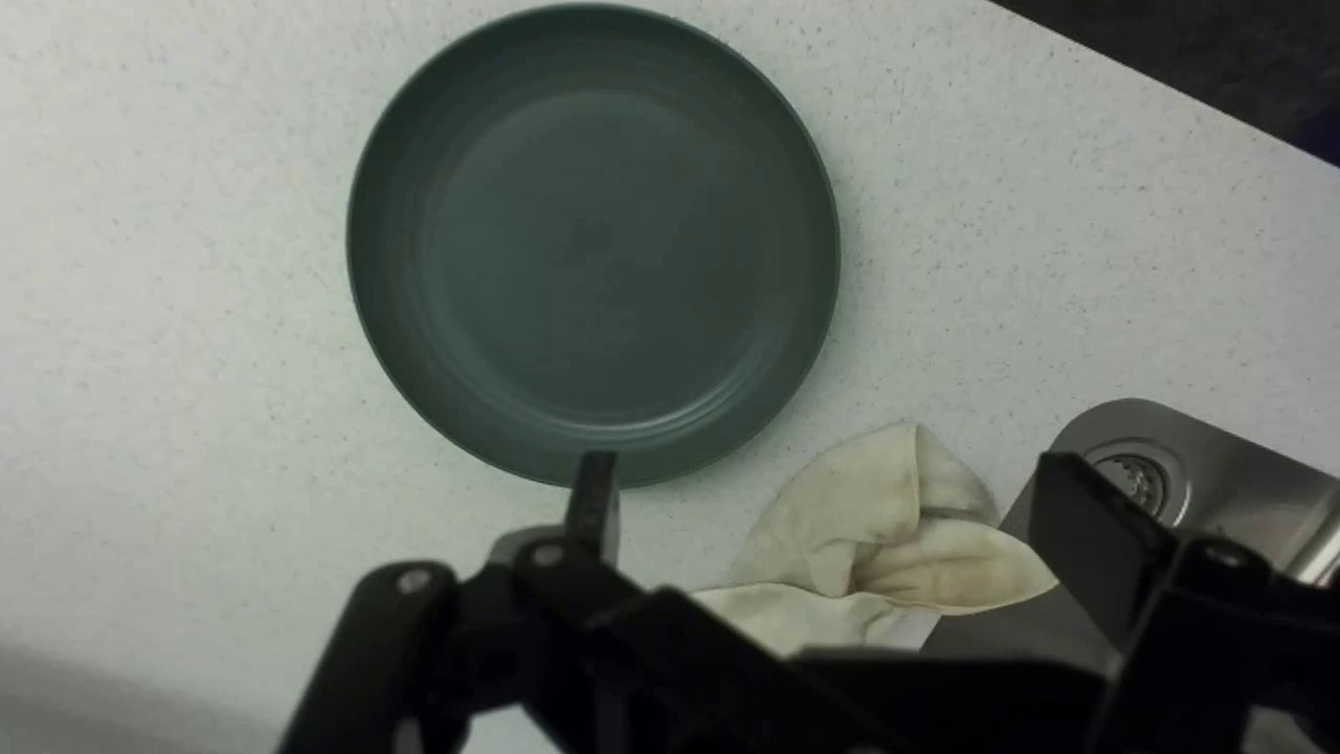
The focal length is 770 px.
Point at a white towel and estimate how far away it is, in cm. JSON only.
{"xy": [872, 542], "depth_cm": 45.1}
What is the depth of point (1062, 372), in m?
0.448
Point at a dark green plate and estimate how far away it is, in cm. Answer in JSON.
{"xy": [593, 218], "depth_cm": 41.4}
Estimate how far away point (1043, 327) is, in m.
0.439
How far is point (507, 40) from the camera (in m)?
0.365
